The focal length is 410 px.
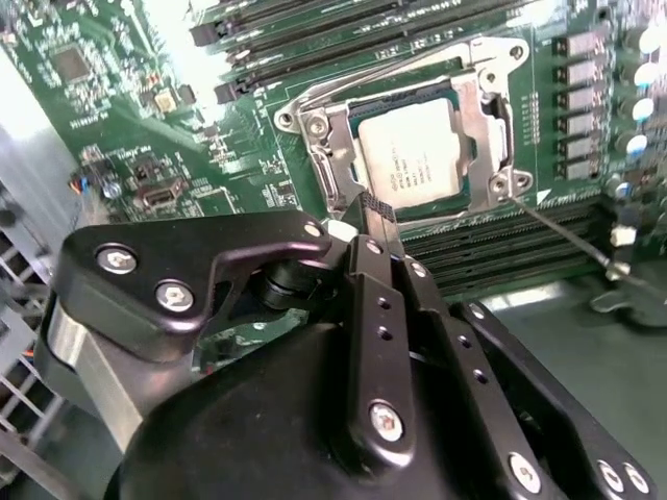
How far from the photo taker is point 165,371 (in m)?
0.071

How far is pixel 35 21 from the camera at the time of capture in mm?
151

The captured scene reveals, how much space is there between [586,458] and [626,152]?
0.462 ft

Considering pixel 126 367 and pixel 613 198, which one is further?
pixel 613 198

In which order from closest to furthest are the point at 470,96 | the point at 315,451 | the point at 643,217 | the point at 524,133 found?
1. the point at 315,451
2. the point at 470,96
3. the point at 524,133
4. the point at 643,217

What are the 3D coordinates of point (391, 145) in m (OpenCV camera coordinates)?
(0.024, -0.042, 0.168)

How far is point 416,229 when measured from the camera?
0.198 meters

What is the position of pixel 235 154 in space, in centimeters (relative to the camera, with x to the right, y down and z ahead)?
(-4.2, -4.0, 17.8)

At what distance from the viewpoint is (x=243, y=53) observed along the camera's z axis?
152 millimetres

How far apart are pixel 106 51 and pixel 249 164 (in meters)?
0.068

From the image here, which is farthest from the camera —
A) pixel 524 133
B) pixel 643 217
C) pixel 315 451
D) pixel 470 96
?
pixel 643 217

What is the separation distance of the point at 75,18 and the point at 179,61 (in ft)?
0.127

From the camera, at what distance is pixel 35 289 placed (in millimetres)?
211

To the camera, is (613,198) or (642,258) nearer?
(613,198)

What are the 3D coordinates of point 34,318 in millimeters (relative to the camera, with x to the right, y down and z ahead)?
(-154, 37, 211)

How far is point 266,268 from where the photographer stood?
109 mm

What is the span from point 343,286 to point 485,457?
50 millimetres

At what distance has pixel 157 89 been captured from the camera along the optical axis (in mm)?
164

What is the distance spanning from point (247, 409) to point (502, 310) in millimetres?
185

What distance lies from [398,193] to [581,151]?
7.7 centimetres

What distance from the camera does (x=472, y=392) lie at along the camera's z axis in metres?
0.078

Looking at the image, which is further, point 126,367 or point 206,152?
point 206,152

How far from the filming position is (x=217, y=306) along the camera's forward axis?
0.096 metres
